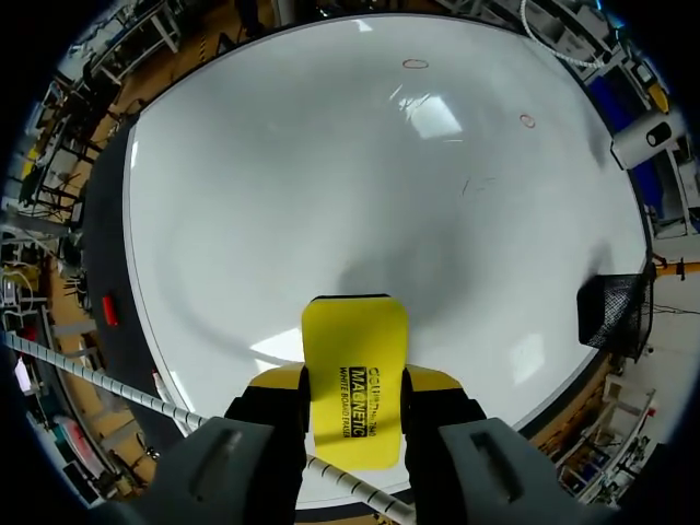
What is the distance between the camera and the spot at (230,127)?
A) 0.172 meters
B) 0.260 meters
C) 0.392 meters
Answer:
A)
Checking: how far is the spot at (325,114) from my camera right now?
A) 0.174 meters
B) 0.056 meters
C) 0.119 meters
D) 0.082 meters
Answer:
A)
What's the camera depth reading for the spot at (399,293)?
A) 0.168 meters
B) 0.282 meters
Answer:
A)
What's the 3D distance the spot at (237,226) to the spot at (230,127)?
A) 0.234 meters
B) 0.024 meters
C) 0.051 meters
D) 0.110 meters
Answer:
D)
What is the true 3D distance from the spot at (220,211) to the spot at (450,287)?
A) 0.198 meters
B) 0.124 meters
C) 0.077 meters
D) 0.048 meters
Answer:
A)
Could you estimate how far the spot at (448,338) is from the camera?
A) 0.049 meters
B) 0.091 meters
C) 0.167 meters
D) 0.027 meters
Answer:
C)
